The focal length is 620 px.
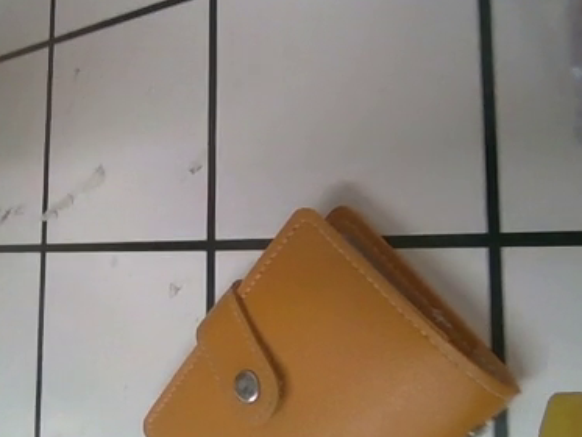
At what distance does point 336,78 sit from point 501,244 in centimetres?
7.4

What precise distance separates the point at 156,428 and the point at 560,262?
14.1 centimetres

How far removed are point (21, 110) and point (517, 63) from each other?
23.1 centimetres

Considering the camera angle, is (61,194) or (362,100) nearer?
(362,100)

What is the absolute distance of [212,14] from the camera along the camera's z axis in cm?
23.5

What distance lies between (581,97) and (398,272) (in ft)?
0.22

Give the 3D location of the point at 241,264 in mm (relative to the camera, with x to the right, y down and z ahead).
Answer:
(-18, 16, 221)

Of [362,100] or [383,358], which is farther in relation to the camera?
[362,100]

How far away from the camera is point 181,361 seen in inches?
9.12

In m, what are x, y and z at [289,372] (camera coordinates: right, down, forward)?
(-0.001, 0.045, 0.185)

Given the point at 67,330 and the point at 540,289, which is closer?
the point at 540,289

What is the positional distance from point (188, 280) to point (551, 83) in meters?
0.14

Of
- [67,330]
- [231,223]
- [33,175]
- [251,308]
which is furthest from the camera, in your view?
[33,175]

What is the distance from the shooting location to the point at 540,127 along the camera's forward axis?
0.17 metres

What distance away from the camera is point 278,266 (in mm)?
192

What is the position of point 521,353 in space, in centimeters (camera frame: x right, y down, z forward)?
(6.1, 3.6, 17.3)

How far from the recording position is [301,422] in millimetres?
182

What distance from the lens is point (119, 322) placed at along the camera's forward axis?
250 mm

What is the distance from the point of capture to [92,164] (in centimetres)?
26.4

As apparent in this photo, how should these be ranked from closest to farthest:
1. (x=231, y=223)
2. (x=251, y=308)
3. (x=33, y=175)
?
(x=251, y=308) < (x=231, y=223) < (x=33, y=175)

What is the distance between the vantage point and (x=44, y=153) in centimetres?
28.3

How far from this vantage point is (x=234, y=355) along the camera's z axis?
7.62 inches

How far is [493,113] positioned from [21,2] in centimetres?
24.5
